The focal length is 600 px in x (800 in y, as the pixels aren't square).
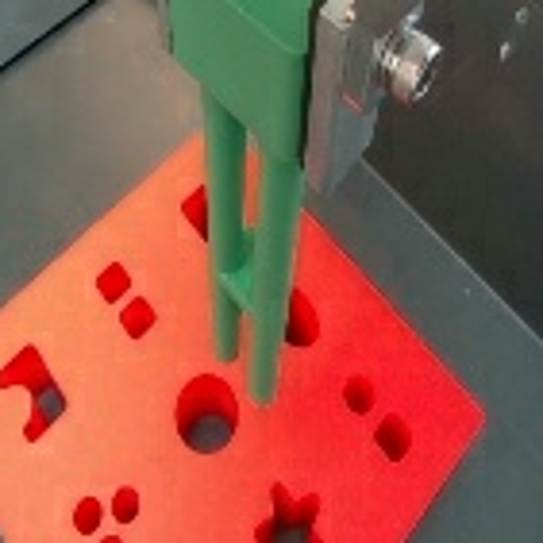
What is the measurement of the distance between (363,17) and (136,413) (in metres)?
0.265

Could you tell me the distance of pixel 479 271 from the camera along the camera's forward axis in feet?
1.448

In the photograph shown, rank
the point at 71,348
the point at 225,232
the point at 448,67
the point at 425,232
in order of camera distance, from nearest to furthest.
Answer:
the point at 225,232, the point at 71,348, the point at 448,67, the point at 425,232

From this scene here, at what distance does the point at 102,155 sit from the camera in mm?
463

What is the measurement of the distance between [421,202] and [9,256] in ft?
0.996

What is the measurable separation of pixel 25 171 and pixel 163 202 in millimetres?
138

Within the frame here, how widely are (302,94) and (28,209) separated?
0.370m

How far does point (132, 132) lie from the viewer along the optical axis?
1.551ft

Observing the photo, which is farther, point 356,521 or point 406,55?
point 356,521

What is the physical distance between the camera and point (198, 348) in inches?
13.98

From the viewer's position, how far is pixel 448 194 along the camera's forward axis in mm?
429

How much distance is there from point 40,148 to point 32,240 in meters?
0.065

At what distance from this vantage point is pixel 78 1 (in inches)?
20.35

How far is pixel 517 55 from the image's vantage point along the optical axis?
1.120 feet

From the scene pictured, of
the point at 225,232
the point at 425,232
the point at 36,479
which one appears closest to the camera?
the point at 225,232

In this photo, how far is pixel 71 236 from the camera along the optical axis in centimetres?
43.3

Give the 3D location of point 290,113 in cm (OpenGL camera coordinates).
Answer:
(0.4, 2.5, -12.5)

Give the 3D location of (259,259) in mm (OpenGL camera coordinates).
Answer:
(-4, 3, -174)

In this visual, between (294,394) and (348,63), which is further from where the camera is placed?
(294,394)

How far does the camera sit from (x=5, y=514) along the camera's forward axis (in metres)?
0.313

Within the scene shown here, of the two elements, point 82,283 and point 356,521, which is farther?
point 82,283

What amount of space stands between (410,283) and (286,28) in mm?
337

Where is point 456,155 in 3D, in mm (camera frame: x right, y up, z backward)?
(124, 59, -409)
